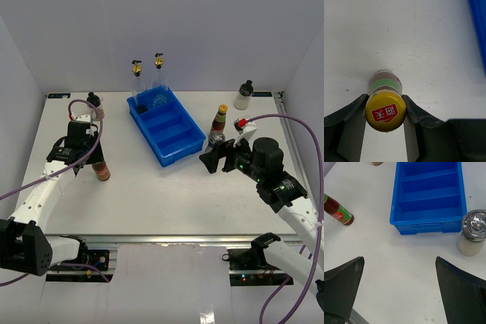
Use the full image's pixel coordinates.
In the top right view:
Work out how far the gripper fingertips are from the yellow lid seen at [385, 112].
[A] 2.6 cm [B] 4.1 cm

[B]

